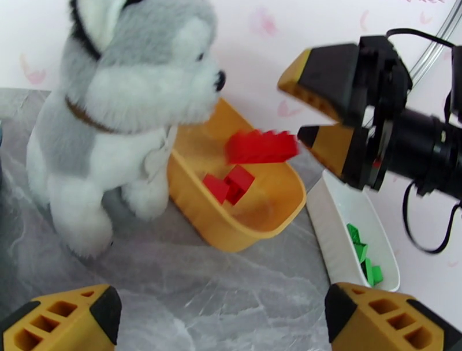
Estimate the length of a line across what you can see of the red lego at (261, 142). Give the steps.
True span ≈ 2.8 cm
Edge pixels: (261, 132), (262, 162)
Span in pixels = √((262 − 261)² + (162 − 132)²) = 30 px
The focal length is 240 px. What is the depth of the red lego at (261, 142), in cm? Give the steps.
Distance = focal length × true span ÷ span in pixels = 240 × 2.8 ÷ 30 = 22.4 cm
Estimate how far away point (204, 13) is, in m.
0.11
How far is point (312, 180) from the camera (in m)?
0.49
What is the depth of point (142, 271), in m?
0.21
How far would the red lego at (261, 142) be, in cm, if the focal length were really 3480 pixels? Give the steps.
Distance = focal length × true span ÷ span in pixels = 3480 × 2.8 ÷ 30 = 324.8 cm
